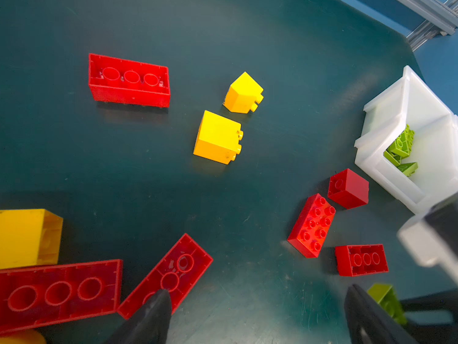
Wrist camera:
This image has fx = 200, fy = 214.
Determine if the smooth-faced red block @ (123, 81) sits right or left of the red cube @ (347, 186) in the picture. Left.
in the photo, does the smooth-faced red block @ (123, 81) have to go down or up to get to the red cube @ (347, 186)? Down.
